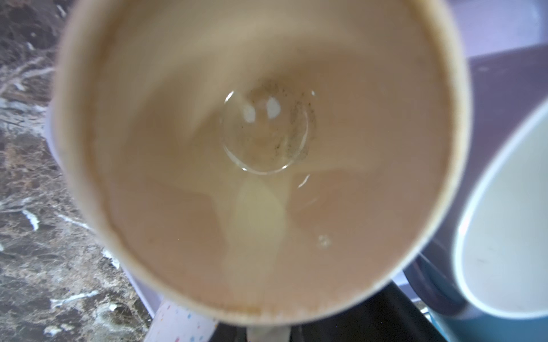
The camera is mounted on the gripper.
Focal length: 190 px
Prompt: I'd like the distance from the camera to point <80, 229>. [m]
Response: approx. 0.146 m

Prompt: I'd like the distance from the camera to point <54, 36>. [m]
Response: approx. 0.106 m

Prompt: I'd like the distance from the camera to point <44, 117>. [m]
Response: approx. 0.119 m

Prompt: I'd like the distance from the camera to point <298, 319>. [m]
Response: approx. 0.054 m

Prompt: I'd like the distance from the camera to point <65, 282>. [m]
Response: approx. 0.162 m

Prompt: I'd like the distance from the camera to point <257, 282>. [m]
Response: approx. 0.063 m

